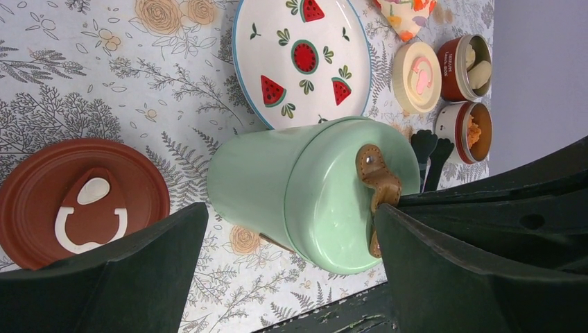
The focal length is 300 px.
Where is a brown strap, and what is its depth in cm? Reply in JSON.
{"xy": [374, 173], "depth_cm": 18.2}
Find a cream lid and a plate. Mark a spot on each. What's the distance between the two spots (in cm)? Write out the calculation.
Cream lid: pixel (415, 66), depth: about 47.9 cm
Plate: pixel (301, 51), depth: about 35.6 cm
Difference in the image plane: about 18.9 cm
Depth difference = 47.9 - 35.6 = 12.3 cm
Total distance = sqrt(difference in the image plane^2 + depth difference^2) = sqrt(18.9^2 + 12.3^2) = 22.5 cm
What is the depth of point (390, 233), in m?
0.126
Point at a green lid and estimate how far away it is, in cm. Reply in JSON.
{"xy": [327, 213], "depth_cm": 17.6}
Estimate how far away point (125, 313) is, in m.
0.078
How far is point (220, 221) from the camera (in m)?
0.313
